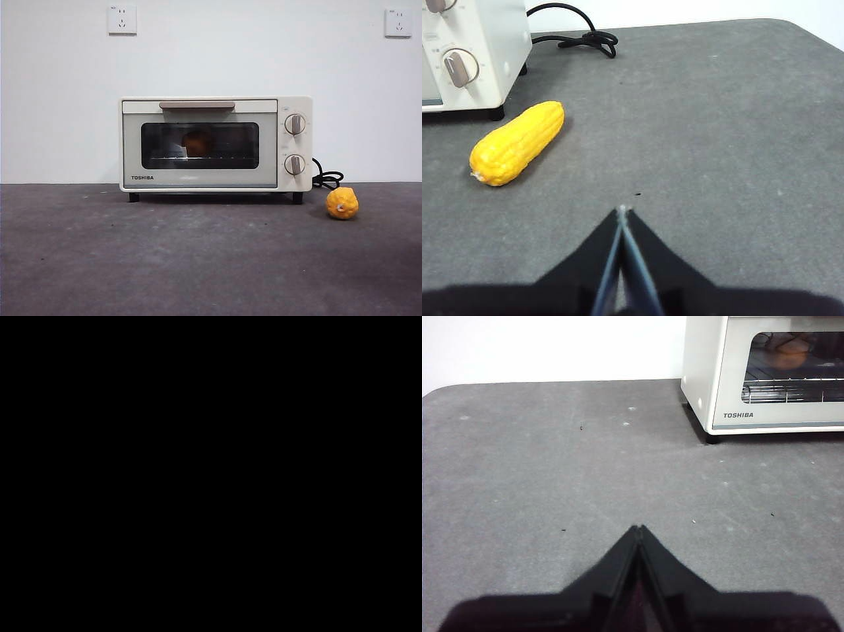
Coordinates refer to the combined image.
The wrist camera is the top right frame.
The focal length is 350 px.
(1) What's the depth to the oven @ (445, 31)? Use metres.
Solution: 0.343 metres
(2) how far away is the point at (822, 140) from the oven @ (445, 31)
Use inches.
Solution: 15.6 inches
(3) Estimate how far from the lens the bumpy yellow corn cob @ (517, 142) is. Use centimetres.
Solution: 32.5 centimetres
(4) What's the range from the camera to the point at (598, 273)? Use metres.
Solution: 0.084 metres
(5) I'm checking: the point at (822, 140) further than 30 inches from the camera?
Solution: no
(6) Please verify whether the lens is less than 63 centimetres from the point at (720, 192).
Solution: yes
